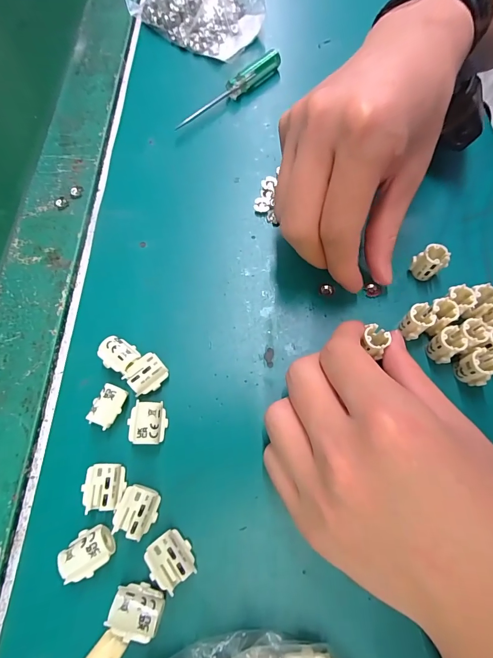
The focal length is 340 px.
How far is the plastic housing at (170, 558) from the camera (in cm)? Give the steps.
Edges: (188, 541), (150, 579)
Real span across the line of sight: about 2.6 cm
Span in the image = sqrt((188 - 150)^2 + (579 - 541)^2) = 54 px
Depth = focal length * real span / span in the image = 340 * 2.6 / 54 = 16.4 cm
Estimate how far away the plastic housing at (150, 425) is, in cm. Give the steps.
Edges: (147, 401), (147, 445)
Real span across the line of sight: about 2.4 cm
Span in the image = 445 - 401 = 44 px
Depth = focal length * real span / span in the image = 340 * 2.4 / 44 = 18.5 cm
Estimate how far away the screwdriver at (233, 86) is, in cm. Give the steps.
Edges: (176, 129), (280, 54)
Real span across the line of sight: about 10.6 cm
Span in the image = sqrt((280 - 176)^2 + (129 - 54)^2) = 128 px
Depth = focal length * real span / span in the image = 340 * 10.6 / 128 = 28.2 cm
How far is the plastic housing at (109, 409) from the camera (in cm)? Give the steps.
Edges: (117, 386), (97, 425)
Real span across the line of sight: about 2.5 cm
Span in the image = sqrt((117 - 97)^2 + (425 - 386)^2) = 44 px
Depth = focal length * real span / span in the image = 340 * 2.5 / 44 = 19.3 cm
